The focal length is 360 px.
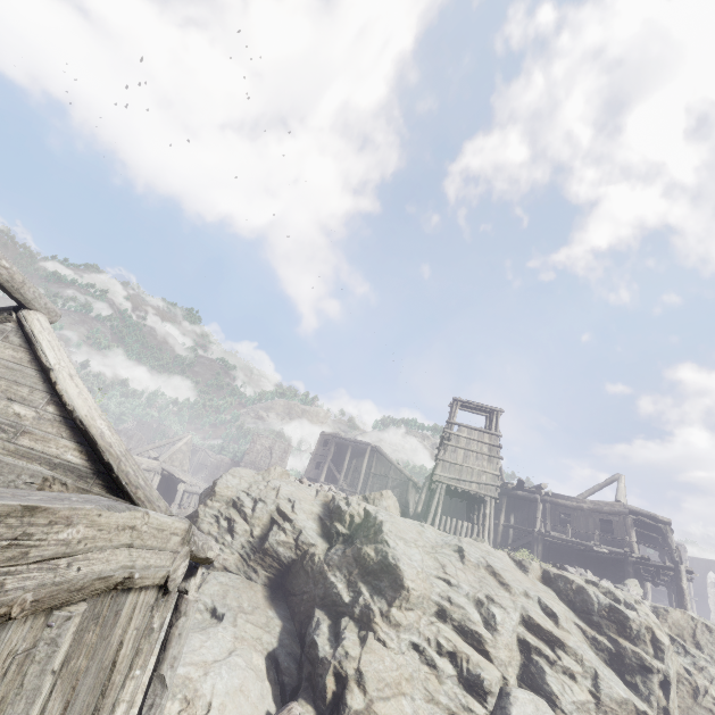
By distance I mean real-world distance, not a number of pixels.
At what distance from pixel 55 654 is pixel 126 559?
94 centimetres

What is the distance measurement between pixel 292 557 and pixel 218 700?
518cm

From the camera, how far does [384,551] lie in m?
11.7

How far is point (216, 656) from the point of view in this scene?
9.61 m

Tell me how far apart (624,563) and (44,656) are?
26.8 metres

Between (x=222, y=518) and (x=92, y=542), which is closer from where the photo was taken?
(x=92, y=542)

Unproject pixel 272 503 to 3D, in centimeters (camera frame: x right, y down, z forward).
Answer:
(-348, 602, 1485)

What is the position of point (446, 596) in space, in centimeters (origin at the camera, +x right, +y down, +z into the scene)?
(276, 746, 1125)

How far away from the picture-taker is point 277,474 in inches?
681

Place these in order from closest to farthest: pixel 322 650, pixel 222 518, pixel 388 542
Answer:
pixel 322 650, pixel 388 542, pixel 222 518

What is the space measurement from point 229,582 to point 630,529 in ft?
79.1

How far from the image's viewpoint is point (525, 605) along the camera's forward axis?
11846 mm

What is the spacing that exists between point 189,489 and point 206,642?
21.1 meters

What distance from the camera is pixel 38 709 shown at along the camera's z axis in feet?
9.97

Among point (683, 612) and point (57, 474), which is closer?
point (57, 474)

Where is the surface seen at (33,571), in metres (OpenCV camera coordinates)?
(-2.44, 1.62, 2.73)

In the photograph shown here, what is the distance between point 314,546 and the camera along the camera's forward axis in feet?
43.8

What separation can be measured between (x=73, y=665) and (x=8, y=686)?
2.82ft

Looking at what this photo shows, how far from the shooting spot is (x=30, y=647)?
117 inches

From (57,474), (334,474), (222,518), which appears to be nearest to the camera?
(57,474)

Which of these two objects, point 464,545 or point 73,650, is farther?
point 464,545

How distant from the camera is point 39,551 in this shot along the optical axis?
2.77 metres

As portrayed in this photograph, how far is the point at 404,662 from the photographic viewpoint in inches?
387
